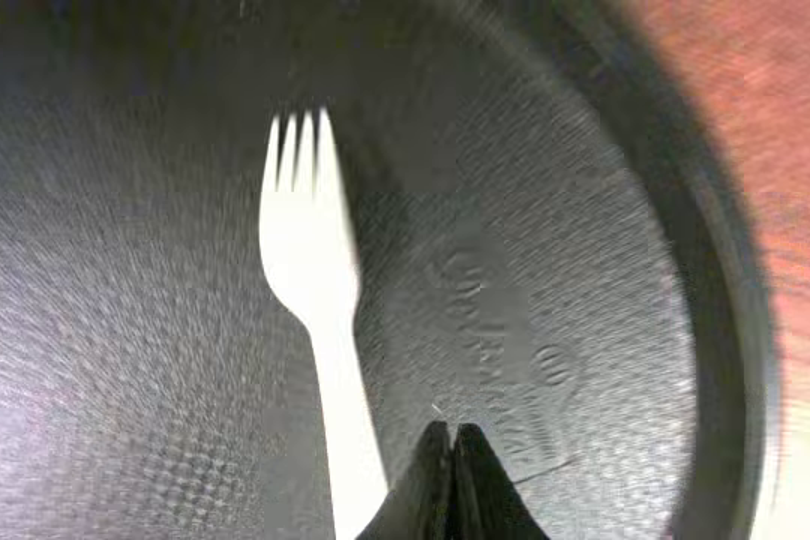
Q: From where the fingers are now, what move reaches the white plastic fork at <308, 248>? Give all three directions.
A: Go 4.0 cm to the left, 2.0 cm up and 5.4 cm forward.
